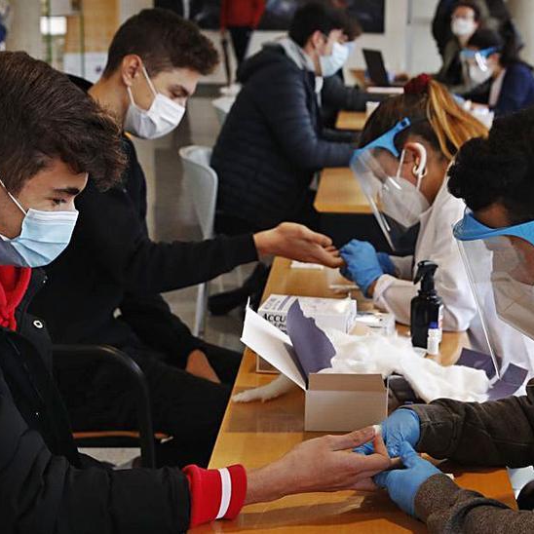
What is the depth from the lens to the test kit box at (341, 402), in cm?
195.8
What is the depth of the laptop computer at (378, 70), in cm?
848.4
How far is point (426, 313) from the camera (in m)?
2.479
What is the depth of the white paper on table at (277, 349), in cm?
209.0
